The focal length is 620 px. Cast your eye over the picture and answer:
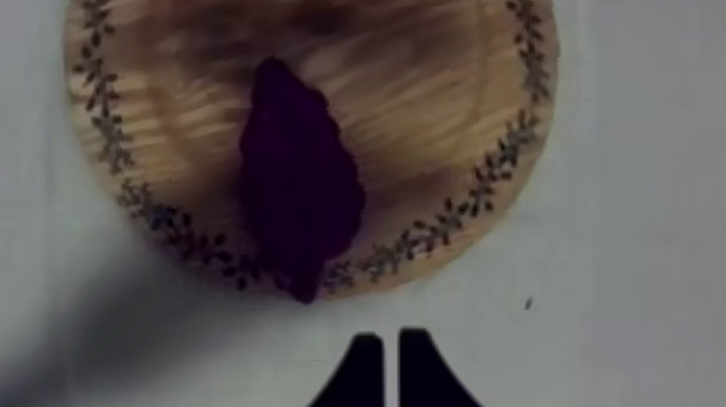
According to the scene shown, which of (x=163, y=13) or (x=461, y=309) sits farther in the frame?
(x=461, y=309)

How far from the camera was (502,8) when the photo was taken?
36.2cm

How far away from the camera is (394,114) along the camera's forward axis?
35.9 cm

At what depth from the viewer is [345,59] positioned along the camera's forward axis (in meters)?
0.351

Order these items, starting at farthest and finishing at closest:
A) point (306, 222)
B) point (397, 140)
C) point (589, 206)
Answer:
point (589, 206)
point (397, 140)
point (306, 222)

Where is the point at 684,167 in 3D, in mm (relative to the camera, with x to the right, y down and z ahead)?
(234, -27, 407)

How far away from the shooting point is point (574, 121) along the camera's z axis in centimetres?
38.4

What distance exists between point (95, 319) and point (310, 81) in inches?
7.40

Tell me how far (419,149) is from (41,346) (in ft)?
0.850

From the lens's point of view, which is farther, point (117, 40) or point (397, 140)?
point (397, 140)

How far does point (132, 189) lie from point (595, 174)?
0.957 feet

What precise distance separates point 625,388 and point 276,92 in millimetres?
328

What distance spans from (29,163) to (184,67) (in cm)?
10.7

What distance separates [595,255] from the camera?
15.70 inches

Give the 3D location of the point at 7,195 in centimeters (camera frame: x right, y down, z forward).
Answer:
(-20.8, -0.5, 31.6)

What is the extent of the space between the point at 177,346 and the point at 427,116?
20.2 cm

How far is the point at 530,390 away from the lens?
40.0 centimetres

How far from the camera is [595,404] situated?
0.413m

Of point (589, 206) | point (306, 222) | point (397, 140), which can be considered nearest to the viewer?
point (306, 222)

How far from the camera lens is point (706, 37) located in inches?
15.75

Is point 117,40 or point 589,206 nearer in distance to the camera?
point 117,40

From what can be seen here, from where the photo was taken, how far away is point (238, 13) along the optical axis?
0.336m

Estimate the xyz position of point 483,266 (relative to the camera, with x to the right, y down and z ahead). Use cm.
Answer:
(7.5, 4.0, 38.1)
